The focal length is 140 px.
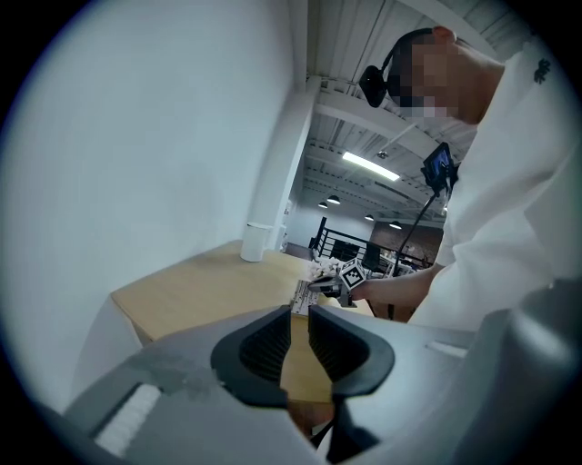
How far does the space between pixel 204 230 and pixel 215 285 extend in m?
0.360

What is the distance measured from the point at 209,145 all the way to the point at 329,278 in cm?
78.1

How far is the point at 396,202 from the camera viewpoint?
3.945 meters

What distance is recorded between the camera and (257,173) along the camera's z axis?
1.201 metres

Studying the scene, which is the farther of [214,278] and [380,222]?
[380,222]

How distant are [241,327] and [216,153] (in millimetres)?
797

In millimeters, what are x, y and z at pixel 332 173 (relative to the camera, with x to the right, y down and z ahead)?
(1219, -1958, 4040)

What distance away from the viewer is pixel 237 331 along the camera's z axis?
2.48 inches

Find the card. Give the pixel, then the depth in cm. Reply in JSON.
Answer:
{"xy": [303, 296], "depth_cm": 47.9}

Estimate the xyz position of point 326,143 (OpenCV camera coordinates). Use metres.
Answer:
(0.756, -2.135, 2.836)

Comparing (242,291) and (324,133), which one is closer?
(242,291)

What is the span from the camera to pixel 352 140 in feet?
7.740

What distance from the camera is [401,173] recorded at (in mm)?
2648

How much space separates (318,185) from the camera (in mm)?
4145

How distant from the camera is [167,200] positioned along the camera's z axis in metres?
0.413

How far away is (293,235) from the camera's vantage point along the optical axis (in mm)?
4443

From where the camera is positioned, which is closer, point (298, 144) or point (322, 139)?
point (298, 144)

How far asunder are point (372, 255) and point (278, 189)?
2763mm
